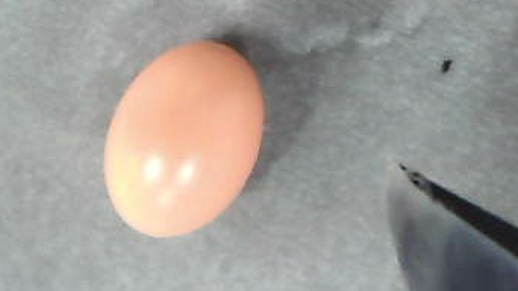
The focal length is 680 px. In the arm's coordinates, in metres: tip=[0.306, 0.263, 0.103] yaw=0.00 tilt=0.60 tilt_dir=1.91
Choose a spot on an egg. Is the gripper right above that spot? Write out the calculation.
Egg: pixel (185, 134)
Going straight down, the gripper lands at: (205, 179)
Gap right in the picture ≈ -0.006 m
Gap up in the picture ≈ 0.012 m
Picture right, in the arm's axes = (cos(yaw), sin(yaw)) = (cos(0.00), sin(0.00)) = (1.000, 0.000)
Picture up, in the arm's axes = (-sin(yaw), cos(yaw)) = (0.000, 1.000)
Move = gap right × picture right + gap up × picture up = -0.006 × (1.000, 0.000) + 0.012 × (0.000, 1.000) = (-0.006, 0.012) m
New position = tip + move = (0.306, 0.263) + (-0.006, 0.012) = (0.300, 0.275) m
Distance to move = √((-0.006)² + 0.012²) = 0.013 m
Lined up (within 0.02 m)? 0.013 < 0.02, so yes
